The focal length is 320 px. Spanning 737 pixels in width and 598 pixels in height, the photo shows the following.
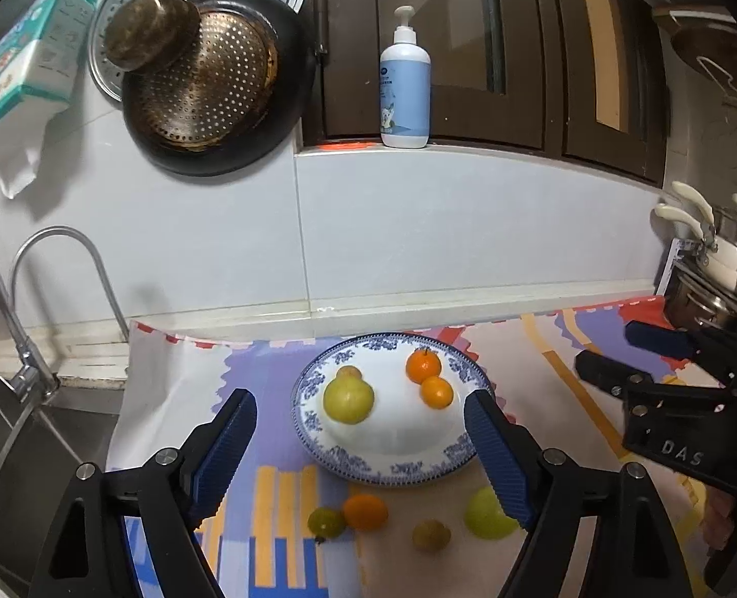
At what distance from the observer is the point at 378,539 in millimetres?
196

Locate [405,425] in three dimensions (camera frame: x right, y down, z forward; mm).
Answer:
(38, 128, 300)

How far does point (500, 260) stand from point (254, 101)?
14.39 inches

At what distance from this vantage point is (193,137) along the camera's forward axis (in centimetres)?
25.2

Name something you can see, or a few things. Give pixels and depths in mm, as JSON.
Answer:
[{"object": "plate", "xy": [312, 425], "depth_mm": 291}, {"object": "bench mat", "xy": [169, 381], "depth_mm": 339}]

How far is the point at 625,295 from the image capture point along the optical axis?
0.472m

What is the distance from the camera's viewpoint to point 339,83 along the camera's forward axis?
33.7cm

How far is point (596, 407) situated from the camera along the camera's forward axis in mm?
295

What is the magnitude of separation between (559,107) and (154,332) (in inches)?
26.46

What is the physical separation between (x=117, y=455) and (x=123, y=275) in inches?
9.66

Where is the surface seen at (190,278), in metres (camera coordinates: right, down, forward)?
(-0.233, -0.028, 0.368)

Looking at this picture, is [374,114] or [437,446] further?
[374,114]

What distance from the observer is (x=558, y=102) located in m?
0.365

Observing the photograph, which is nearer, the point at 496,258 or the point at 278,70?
the point at 278,70

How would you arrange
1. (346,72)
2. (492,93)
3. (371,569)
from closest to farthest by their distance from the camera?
1. (371,569)
2. (346,72)
3. (492,93)

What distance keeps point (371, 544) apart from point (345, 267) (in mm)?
308

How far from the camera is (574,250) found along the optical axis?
16.65 inches

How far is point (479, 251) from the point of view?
0.404m
